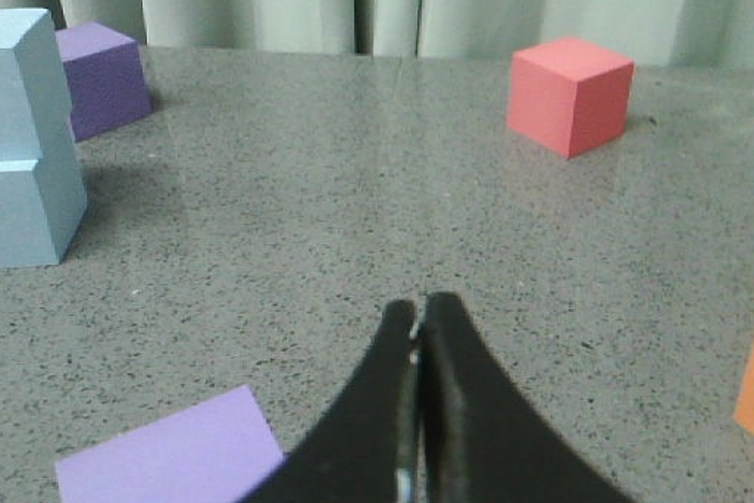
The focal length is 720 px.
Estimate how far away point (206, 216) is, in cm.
44.0
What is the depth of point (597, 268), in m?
0.402
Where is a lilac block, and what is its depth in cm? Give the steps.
Pixel: (100, 56)
Endpoints: (89, 22), (114, 127)
Apparent size = sqrt((114 - 89)**2 + (127 - 22)**2) = 108 px
Real size ~ 8.3 cm
Depth = focal length * real size / apparent size = 720 * 8.3 / 108 = 55.3 cm
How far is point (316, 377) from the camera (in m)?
0.332
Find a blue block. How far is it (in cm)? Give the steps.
Pixel: (12, 96)
Endpoints: (13, 9), (13, 159)
Apparent size = 159 - 9 = 150 px
Real size ~ 8.0 cm
Depth = focal length * real size / apparent size = 720 * 8.0 / 150 = 38.4 cm
